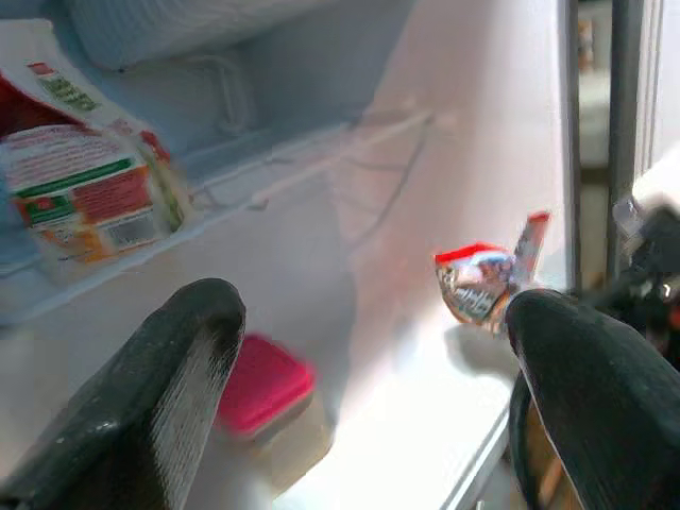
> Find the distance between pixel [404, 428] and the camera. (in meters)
0.303 meters
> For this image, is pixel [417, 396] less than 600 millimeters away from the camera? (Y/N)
Y
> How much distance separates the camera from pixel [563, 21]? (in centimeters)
27.0 centimeters
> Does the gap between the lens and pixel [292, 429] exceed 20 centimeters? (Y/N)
Y
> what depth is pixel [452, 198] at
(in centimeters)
38.2 centimeters
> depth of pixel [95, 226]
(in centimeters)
20.3 centimeters
